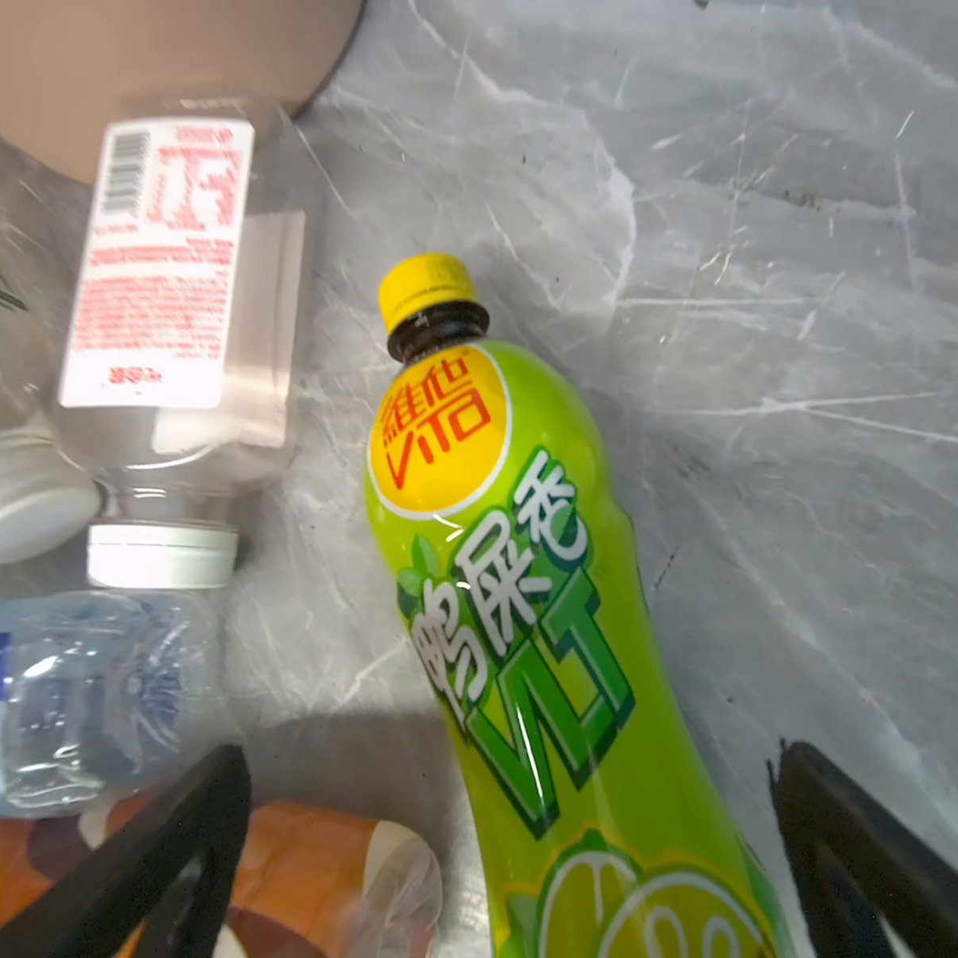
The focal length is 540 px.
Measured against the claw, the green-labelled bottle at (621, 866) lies right.
